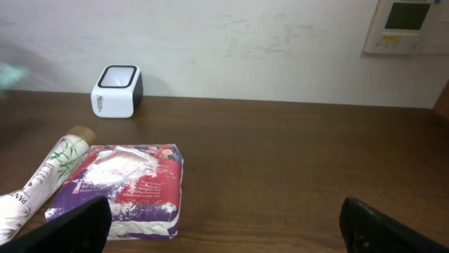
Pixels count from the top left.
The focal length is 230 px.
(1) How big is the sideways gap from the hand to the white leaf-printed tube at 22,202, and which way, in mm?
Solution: left: 230 mm
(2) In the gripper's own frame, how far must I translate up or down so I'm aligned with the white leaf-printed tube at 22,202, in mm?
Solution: down: 117 mm
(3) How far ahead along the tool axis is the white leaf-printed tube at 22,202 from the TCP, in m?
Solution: ~0.125 m
